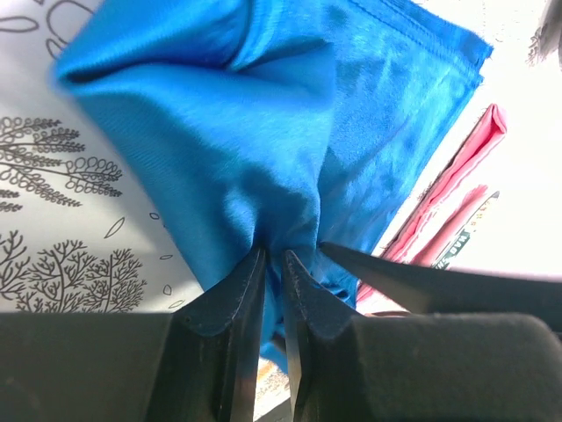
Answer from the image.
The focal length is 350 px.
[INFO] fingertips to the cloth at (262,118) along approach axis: 0.006 m
